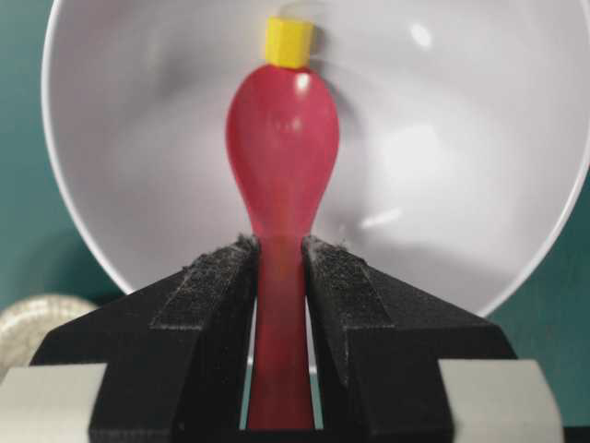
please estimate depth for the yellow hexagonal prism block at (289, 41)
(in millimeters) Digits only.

194

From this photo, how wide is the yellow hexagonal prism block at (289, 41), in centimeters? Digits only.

1.5

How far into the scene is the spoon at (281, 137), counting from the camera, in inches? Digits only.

7.3

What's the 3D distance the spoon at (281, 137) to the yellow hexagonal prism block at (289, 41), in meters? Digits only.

0.034

